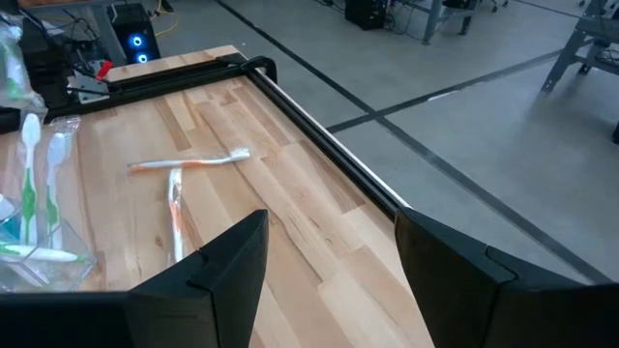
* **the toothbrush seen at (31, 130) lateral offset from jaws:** Left by 285mm
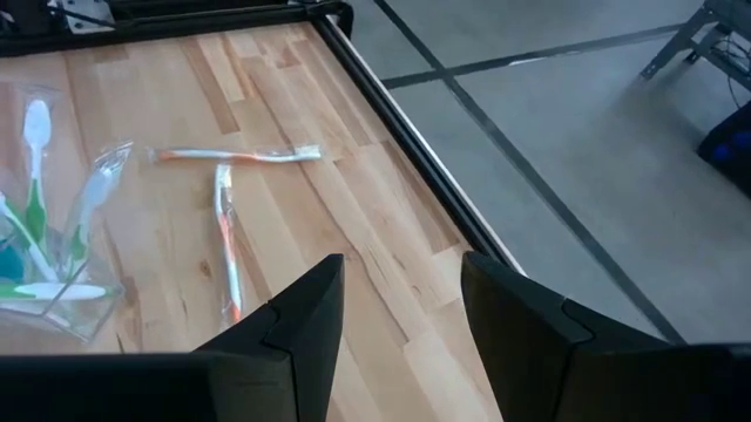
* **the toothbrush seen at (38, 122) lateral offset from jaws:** Left by 233mm
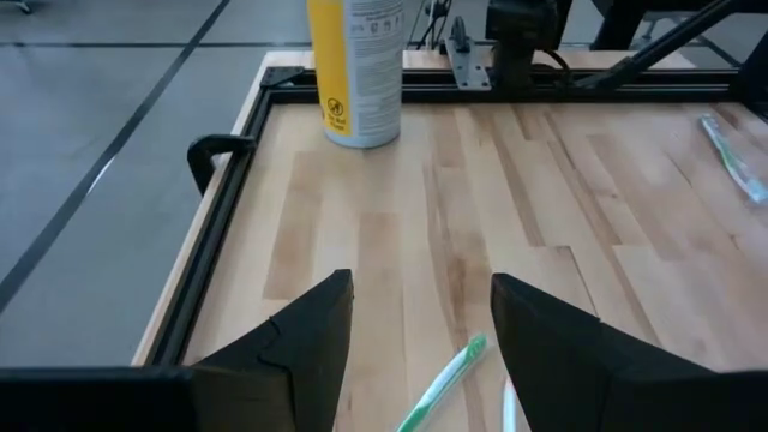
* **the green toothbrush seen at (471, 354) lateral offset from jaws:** Right by 58mm
